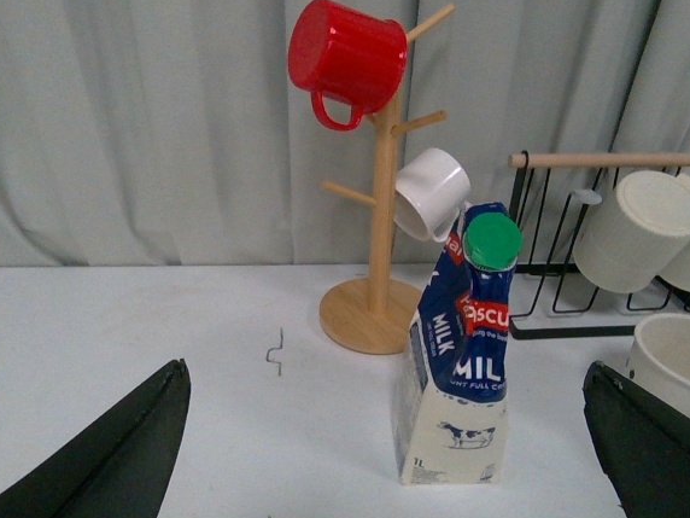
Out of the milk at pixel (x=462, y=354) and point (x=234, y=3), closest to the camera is the milk at pixel (x=462, y=354).
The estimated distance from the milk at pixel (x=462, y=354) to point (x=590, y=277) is 274 mm.
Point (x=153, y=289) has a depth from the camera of 575 mm.
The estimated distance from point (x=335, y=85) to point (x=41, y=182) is 379 mm.
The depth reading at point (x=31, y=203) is 545 mm.
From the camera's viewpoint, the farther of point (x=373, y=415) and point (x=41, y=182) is point (x=41, y=182).
